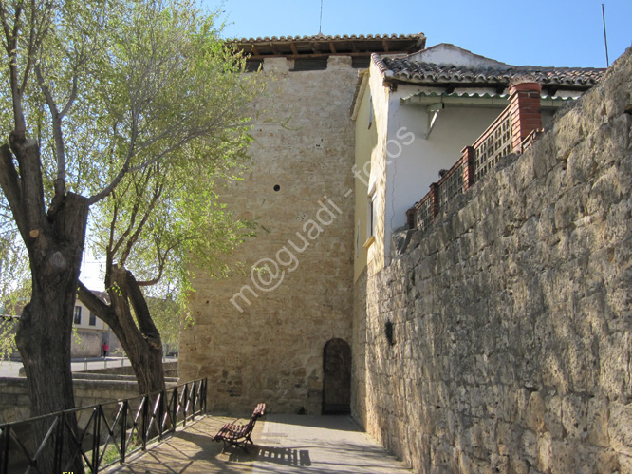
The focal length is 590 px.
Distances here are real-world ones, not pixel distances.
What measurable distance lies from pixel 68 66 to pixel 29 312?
156 inches

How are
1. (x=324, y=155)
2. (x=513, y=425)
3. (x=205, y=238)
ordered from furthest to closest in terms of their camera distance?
(x=324, y=155), (x=205, y=238), (x=513, y=425)

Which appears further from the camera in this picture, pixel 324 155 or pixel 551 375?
pixel 324 155

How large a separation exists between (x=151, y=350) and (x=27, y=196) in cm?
485

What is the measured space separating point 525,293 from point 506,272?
1.27 ft

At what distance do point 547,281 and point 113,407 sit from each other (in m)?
13.0

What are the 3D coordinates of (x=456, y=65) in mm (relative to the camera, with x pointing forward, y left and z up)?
(12918, -3126, 3811)

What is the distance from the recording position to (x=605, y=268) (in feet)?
10.7

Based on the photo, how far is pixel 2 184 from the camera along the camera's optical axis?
299 inches

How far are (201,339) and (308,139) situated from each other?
21.5 ft

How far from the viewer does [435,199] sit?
26.7 feet

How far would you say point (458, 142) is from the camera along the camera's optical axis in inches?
419

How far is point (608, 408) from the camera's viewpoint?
10.6 ft

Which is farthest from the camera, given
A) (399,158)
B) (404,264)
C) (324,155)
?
(324,155)

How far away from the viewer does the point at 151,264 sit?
44.0ft

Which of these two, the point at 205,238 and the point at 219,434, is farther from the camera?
the point at 205,238

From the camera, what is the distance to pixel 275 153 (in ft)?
57.3

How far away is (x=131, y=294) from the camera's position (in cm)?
1137

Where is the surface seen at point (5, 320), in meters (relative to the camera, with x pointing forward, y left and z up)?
(10.49, 5.51, -1.48)

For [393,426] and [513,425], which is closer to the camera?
[513,425]

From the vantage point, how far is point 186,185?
11545mm

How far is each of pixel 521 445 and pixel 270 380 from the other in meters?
12.3

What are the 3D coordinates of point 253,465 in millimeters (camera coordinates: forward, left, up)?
(8254, 866, -3190)
